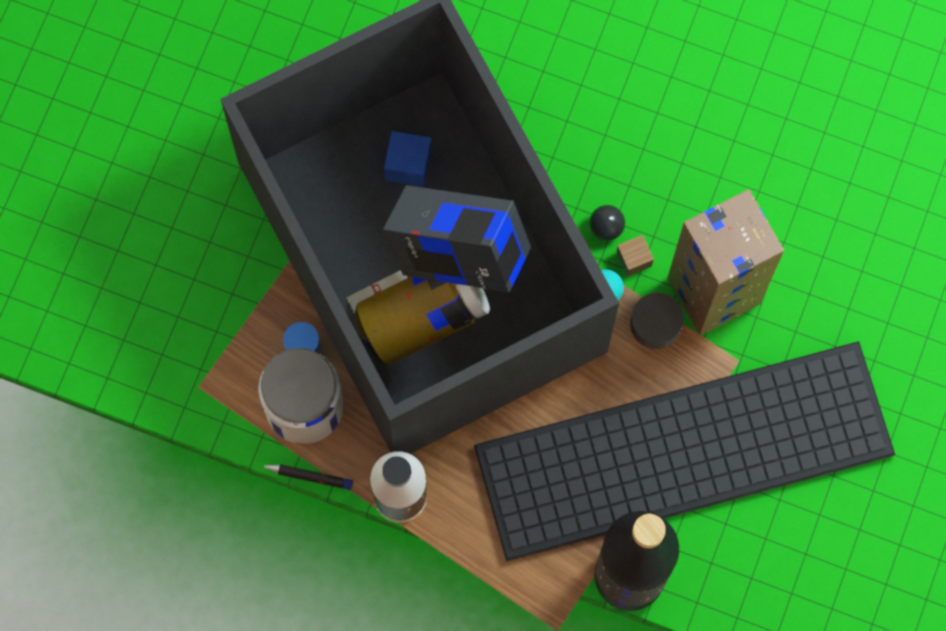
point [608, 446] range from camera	2.78 m.
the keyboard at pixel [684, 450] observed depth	2.78 m.
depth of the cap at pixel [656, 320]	2.80 m.
